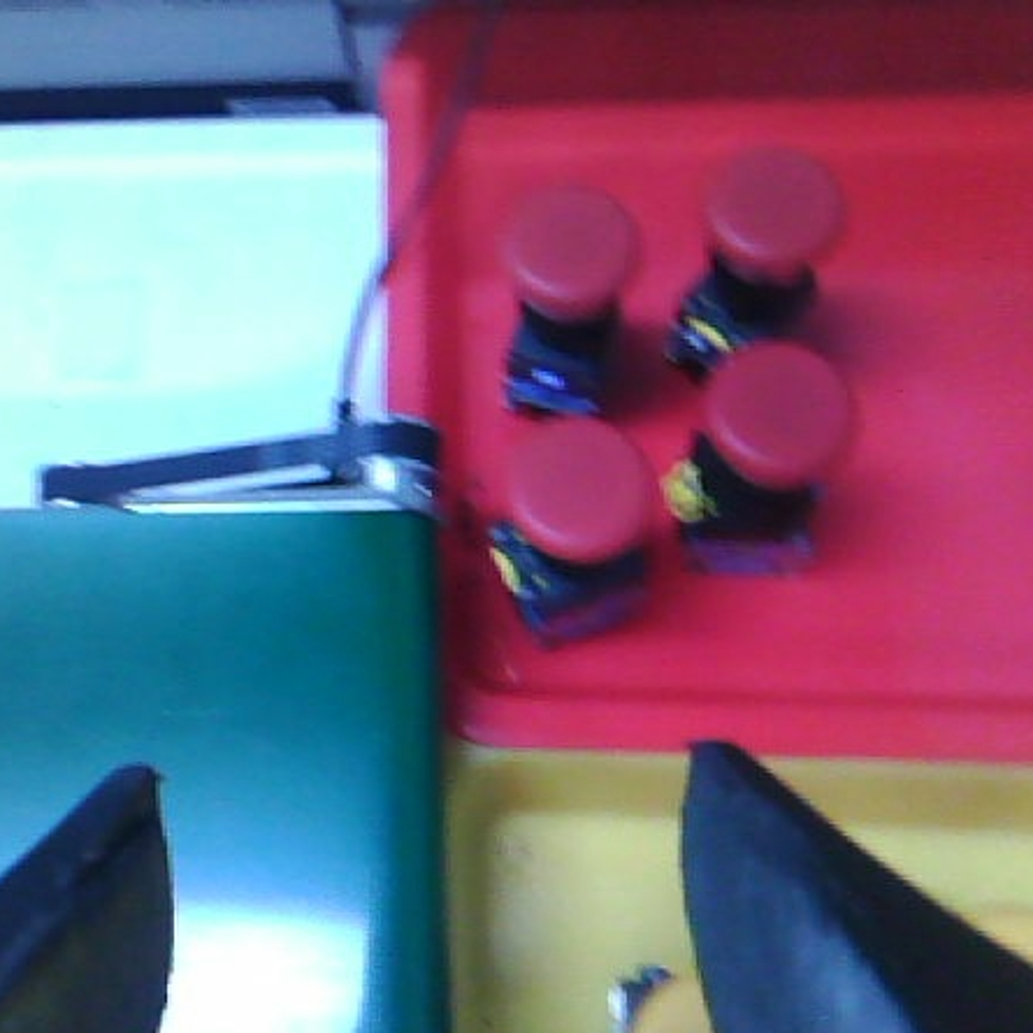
Imagine arms parked at each side of the frame. Which arm, right or left, would need to stretch more to reach the red tray at (973, 616)?
Left.
A crop window starts centred on the image; to move it farther from the red tray at (973, 616), should it slide left or right?
Left.
